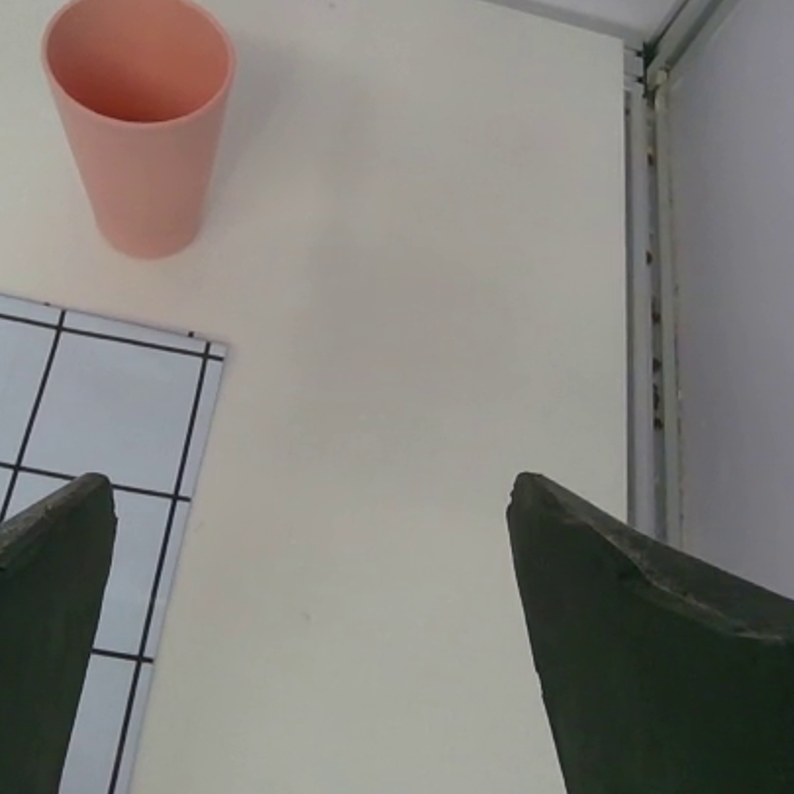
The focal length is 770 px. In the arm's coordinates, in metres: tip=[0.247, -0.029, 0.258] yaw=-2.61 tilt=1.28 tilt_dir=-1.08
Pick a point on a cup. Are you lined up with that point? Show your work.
Cup: pixel (138, 57)
Where the gripper would land, going straight down: (242, 626)
Offset right in the picture ≈ -0.067 m
Offset up in the picture ≈ 0.274 m
Picture right, in the arm's axes = (cos(yaw), sin(yaw)) = (cos(-2.61), sin(-2.61)) = (-0.862, -0.507)
Picture up, in the arm's axes = (-sin(yaw), cos(yaw)) = (0.507, -0.862)
Move = offset right * picture right + offset up * picture up = -0.067 * (-0.862, -0.507) + 0.274 * (0.507, -0.862) = (0.197, -0.202) m
New position = tip + move = (0.247, -0.029) + (0.197, -0.202) = (0.444, -0.231) m
Length of the move = sqrt(0.197^2 + (-0.202)^2) = 0.282 m
Lined up (within 0.02 m)? 0.282 >= 0.02, so no
